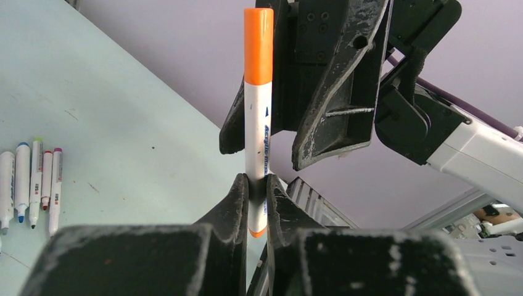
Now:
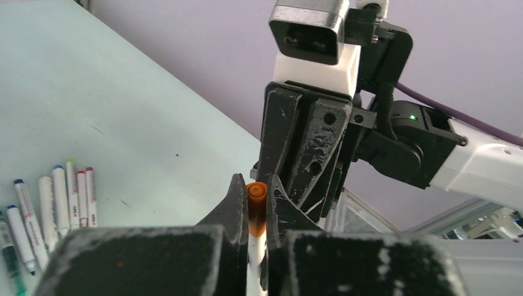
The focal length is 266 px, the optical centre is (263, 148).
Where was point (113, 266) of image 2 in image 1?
on the gripper
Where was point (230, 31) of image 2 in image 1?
[214, 36]
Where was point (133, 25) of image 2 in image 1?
[119, 25]
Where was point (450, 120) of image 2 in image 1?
moved
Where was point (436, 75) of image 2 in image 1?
hidden
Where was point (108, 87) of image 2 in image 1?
[87, 77]
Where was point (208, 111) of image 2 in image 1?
[188, 112]
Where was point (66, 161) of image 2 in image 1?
[33, 140]
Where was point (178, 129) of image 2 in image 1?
[156, 124]
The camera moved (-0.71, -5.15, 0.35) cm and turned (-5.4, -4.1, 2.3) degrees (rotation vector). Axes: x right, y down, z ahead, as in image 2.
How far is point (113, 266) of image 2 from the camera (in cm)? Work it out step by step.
Same point in image 1: it moves with the camera, so can't triangulate
Depth by eye ≈ 3.2 cm
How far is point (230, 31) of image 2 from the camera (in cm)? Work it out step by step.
Same point in image 1: (214, 36)
Lens distortion: small
With the camera's turn undone = (214, 36) rotated by (5.4, 4.1, -2.3) degrees = (227, 8)
Disparity in y = 8 − 31 = -23 px
Pixels from centre = 8 − 148 = -140 px
Depth = (focal length × move down − pixels from centre × move ahead) ÷ disparity = (266 × (-5.15) − (-140) × 0.35) ÷ (-23) = (-1369.9 − (-49)) ÷ (-23) = -1320.9 ÷ (-23) = 57.4 cm
